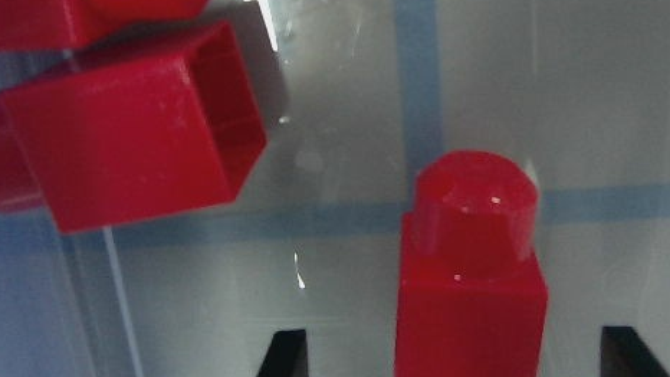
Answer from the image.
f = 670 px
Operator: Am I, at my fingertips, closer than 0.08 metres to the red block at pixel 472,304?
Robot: yep
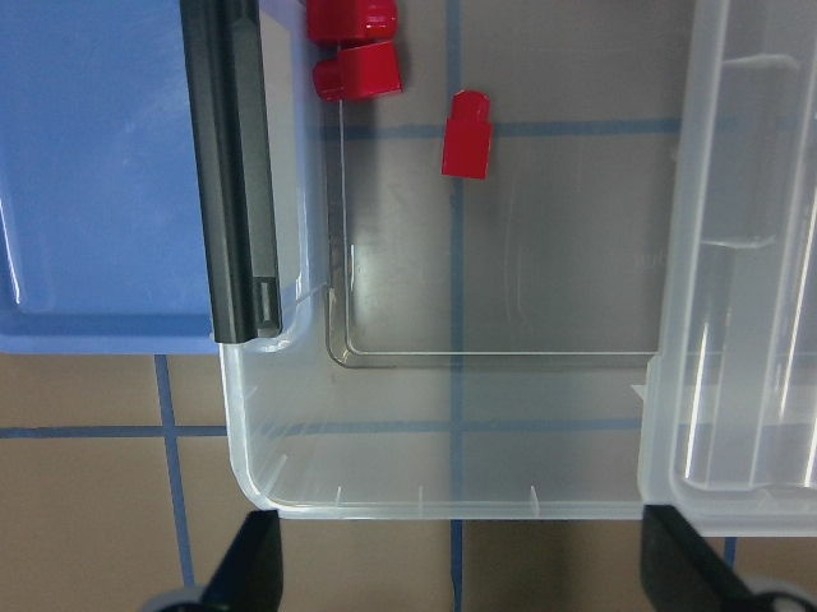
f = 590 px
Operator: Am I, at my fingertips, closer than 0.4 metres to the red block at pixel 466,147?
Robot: yep
